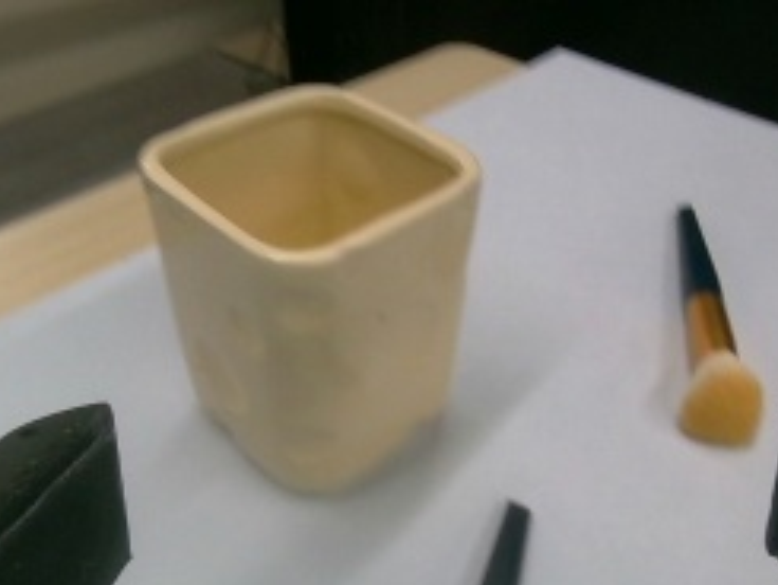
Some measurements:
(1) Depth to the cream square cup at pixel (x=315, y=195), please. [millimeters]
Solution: 259 millimeters
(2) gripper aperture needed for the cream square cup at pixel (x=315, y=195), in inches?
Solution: 3.9 inches
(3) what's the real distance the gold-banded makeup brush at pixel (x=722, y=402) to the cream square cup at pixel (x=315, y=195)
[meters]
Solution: 0.176 meters
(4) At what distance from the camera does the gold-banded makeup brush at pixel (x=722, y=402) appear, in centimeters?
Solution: 26.8 centimeters
